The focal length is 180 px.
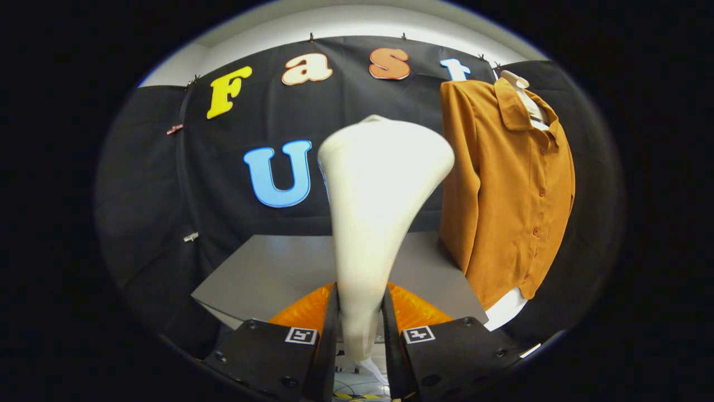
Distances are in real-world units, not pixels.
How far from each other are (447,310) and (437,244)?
0.705ft

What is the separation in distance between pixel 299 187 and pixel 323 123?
1.130ft

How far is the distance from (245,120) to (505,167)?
978 mm

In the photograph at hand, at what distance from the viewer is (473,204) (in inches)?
9.97

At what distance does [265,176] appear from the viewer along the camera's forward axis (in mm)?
753

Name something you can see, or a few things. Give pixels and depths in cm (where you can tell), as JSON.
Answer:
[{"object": "grey desk", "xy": [268, 273], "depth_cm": 33.4}, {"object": "rust-coloured shirt", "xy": [507, 184], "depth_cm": 24.8}, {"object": "garment steamer", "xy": [380, 223]}]

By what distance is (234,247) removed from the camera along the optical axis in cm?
87.5

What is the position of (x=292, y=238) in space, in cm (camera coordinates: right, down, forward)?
(-19.3, 9.5, 48.6)

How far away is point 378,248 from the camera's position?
122 millimetres

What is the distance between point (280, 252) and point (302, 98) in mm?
722

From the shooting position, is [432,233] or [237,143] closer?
[432,233]

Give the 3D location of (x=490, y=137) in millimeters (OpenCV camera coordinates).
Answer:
(219, -138, 229)

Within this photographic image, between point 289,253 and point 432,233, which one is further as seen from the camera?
point 432,233

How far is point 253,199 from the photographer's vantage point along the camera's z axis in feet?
2.58

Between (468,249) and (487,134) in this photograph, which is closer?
(487,134)

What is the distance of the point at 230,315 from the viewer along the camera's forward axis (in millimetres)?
193

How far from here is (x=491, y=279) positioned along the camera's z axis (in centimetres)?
28.8

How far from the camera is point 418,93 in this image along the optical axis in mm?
669
